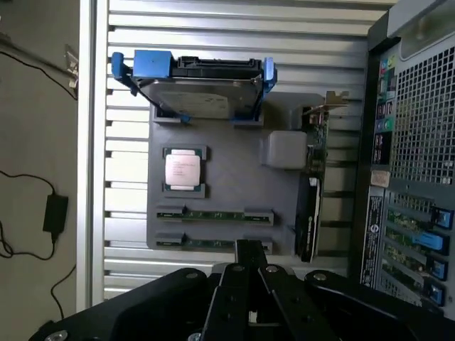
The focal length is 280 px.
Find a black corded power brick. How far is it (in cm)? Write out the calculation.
Pixel: (57, 202)
Edges: (52, 240), (58, 195)
Size in the image = √((58 − 52)² + (240 − 195)²) = 45 px
Actual size ≈ 22.4 cm
Distance = focal length × actual size ÷ size in the image = 280 × 22.4 ÷ 45 = 139.4 cm
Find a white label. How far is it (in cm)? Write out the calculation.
Pixel: (201, 106)
Edges: (165, 103), (228, 107)
Size in the image = √((228 − 165)² + (107 − 103)²) = 63 px
Actual size ≈ 6.2 cm
Distance = focal length × actual size ÷ size in the image = 280 × 6.2 ÷ 63 = 27.6 cm
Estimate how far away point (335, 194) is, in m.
0.368
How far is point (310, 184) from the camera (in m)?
0.282
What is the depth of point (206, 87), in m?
0.215
